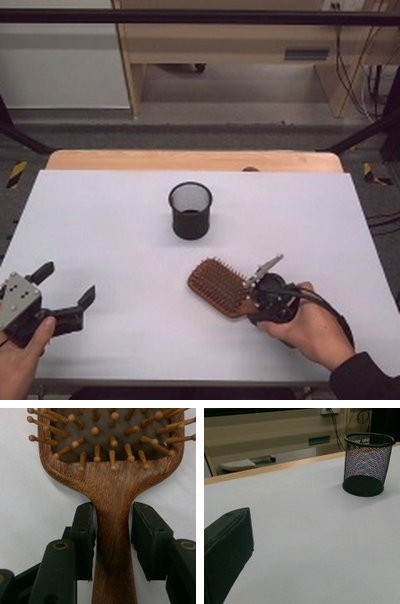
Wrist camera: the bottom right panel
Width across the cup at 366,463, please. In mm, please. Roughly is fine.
77
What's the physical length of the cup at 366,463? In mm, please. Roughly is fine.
126
